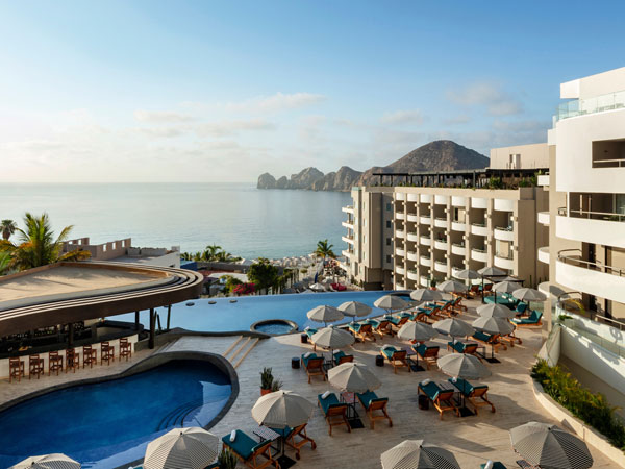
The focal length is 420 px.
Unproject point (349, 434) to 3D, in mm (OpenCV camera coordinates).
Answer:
(1105, 5961, 12602)

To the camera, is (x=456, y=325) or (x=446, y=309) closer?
(x=456, y=325)

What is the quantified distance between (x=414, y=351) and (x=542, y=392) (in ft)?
19.2

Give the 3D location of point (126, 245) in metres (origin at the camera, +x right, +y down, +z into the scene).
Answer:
(-18.48, 1.09, 41.91)

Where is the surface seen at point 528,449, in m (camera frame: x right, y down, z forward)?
(4.93, 4.90, 9.61)

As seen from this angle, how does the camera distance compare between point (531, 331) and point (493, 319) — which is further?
point (531, 331)

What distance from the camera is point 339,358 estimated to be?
17.8 meters

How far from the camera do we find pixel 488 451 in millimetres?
11539

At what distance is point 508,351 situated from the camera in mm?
19500

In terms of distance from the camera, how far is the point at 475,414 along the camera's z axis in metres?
13.7

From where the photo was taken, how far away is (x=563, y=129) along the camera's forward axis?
1844 cm

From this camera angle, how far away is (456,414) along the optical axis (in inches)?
539

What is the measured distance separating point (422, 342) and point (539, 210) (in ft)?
62.5

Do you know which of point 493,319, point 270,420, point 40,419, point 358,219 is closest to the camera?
point 270,420

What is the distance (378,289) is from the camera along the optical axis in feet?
188

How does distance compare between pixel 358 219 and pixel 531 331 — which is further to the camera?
pixel 358 219

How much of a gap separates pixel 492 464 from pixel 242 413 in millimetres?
7857

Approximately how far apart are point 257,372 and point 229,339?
4.77 m

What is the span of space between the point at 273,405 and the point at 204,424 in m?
4.62

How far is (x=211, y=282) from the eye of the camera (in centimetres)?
5550

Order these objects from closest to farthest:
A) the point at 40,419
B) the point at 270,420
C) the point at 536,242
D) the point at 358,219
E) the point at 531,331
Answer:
1. the point at 270,420
2. the point at 40,419
3. the point at 531,331
4. the point at 536,242
5. the point at 358,219

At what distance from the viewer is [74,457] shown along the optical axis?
12594mm

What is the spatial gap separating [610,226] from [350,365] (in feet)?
37.8
